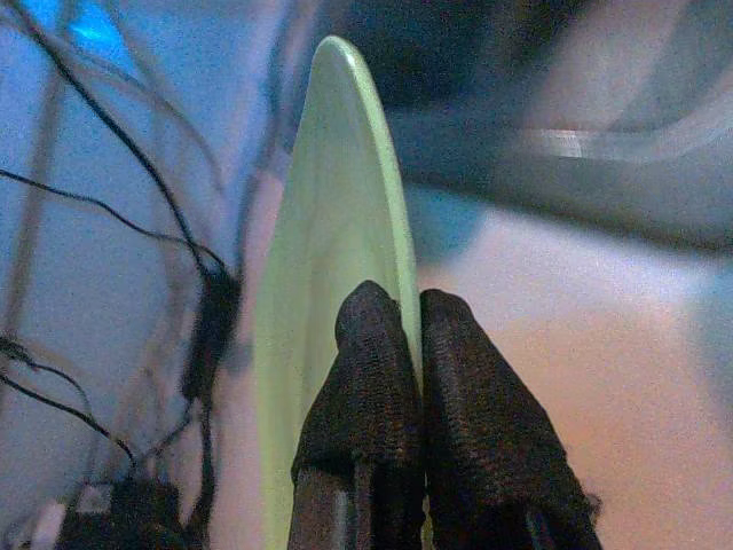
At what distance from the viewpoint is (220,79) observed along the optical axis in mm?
456

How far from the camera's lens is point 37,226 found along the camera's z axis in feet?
1.40

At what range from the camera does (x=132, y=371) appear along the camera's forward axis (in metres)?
0.52

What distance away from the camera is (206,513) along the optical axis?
0.41 metres

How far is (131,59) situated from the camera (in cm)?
41.3

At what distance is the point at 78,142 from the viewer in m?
0.41

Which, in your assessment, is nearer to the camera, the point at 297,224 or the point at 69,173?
the point at 297,224

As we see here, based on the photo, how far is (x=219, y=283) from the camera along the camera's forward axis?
48.1 cm

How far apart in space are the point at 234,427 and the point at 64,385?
238 millimetres

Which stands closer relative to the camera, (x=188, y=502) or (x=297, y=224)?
(x=297, y=224)

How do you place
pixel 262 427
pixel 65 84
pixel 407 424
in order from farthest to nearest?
pixel 65 84 > pixel 262 427 > pixel 407 424

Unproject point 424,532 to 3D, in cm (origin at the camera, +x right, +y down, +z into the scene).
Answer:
(0.7, 3.7, 6.6)

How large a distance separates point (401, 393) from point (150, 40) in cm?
46.6

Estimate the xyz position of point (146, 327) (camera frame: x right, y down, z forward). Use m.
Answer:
(-0.246, 0.055, 0.504)

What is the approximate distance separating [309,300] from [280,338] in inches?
1.92

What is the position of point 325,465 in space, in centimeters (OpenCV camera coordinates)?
(-0.6, 2.5, 6.1)

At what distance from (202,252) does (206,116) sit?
0.14 m

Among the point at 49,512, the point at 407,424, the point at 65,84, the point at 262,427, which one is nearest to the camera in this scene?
the point at 407,424

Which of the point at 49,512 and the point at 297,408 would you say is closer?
the point at 297,408

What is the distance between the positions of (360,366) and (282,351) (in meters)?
0.17

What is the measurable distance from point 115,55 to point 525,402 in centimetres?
47.3

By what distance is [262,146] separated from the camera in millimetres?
476

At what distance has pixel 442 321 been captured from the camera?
0.08 metres
